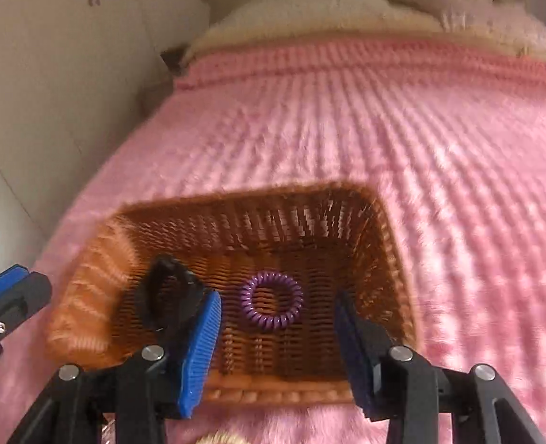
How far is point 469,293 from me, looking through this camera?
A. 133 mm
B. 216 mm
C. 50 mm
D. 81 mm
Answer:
B
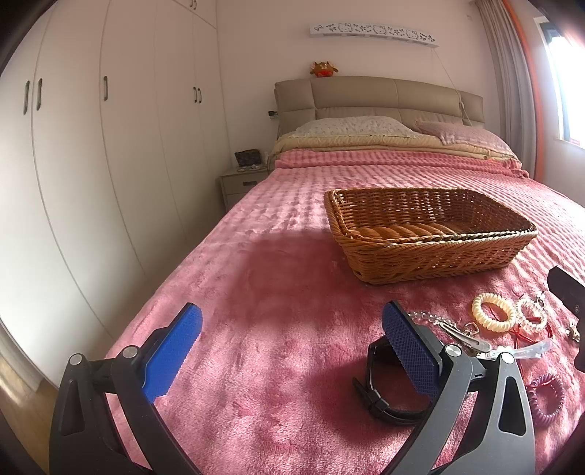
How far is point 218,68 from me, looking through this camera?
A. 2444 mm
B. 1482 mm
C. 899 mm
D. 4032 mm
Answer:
B
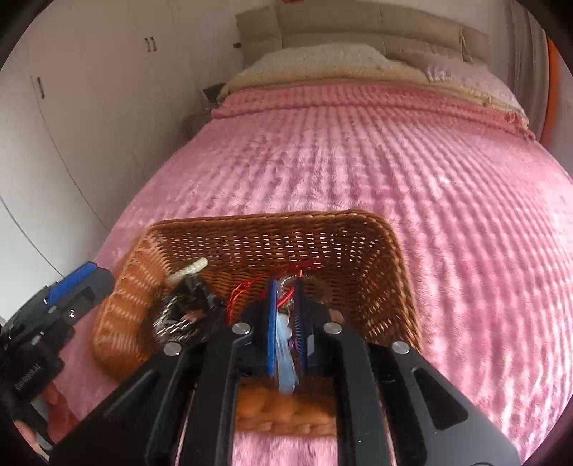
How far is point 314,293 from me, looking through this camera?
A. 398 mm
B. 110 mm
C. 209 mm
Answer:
C
